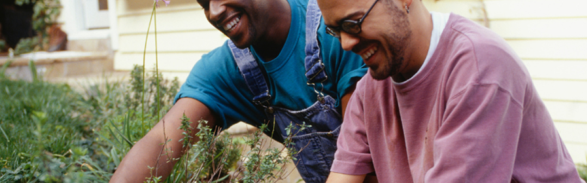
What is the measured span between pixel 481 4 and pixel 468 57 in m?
3.99

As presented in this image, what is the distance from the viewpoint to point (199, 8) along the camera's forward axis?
14.0 feet

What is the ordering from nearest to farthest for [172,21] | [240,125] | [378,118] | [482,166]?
[482,166], [378,118], [240,125], [172,21]

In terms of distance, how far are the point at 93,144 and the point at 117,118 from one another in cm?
20

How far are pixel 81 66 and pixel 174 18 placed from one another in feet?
6.37

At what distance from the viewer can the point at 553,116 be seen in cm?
438

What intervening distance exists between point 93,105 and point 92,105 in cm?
6

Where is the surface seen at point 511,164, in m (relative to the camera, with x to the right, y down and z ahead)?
(0.48, 0.16, 1.09)

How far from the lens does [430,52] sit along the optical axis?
127 centimetres

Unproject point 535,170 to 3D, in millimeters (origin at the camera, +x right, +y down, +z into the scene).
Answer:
(588, 193, 1212)

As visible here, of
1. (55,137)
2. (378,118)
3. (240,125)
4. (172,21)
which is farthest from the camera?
(172,21)

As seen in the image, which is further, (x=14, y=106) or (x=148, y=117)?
(x=14, y=106)

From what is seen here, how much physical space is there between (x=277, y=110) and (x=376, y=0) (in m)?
0.95

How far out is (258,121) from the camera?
2297mm

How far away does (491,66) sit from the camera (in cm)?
109

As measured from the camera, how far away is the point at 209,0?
1.92 meters

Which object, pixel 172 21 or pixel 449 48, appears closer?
pixel 449 48

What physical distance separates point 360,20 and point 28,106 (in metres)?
2.99

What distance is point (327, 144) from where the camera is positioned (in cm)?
209

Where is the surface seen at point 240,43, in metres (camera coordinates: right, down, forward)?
(-0.20, -0.19, 1.94)

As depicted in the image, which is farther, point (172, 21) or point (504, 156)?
point (172, 21)

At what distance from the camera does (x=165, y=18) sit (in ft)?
15.1

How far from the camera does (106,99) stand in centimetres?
359
